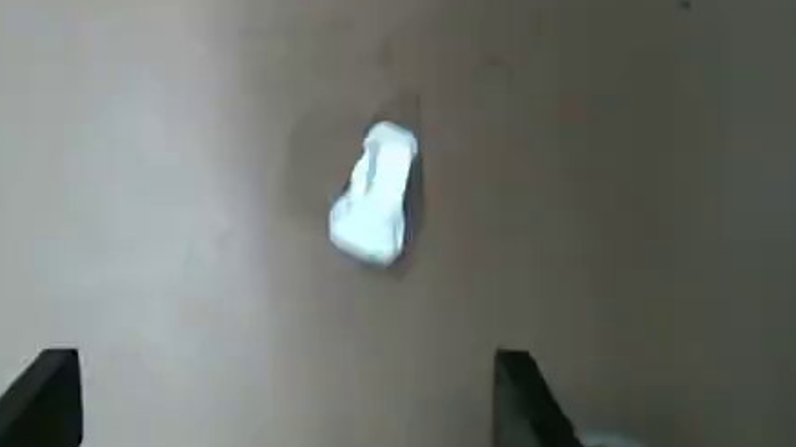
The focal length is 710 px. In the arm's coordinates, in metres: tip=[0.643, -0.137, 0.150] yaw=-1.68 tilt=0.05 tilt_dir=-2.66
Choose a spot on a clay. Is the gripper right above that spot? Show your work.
Clay: at (377, 193)
Spot straight below the gripper: (304, 194)
Error right in the image ≈ 0.030 m
Error up in the image ≈ 0.002 m
Image right, in the arm's axes = (cos(yaw), sin(yaw)) = (cos(-1.68), sin(-1.68)) = (-0.109, -0.994)
Image up, in the arm's axes = (-sin(yaw), cos(yaw)) = (0.994, -0.109)
Move = error right × image right + error up × image up = 0.030 × (-0.109, -0.994) + 0.002 × (0.994, -0.109) = (-0.001, -0.030) m
New position = tip + move = (0.643, -0.137) + (-0.001, -0.030) = (0.642, -0.167) m
Length of the move = √((-0.001)² + (-0.030)²) = 0.030 m
Lined up (within 0.02 m)? 0.030 ≥ 0.02, so no
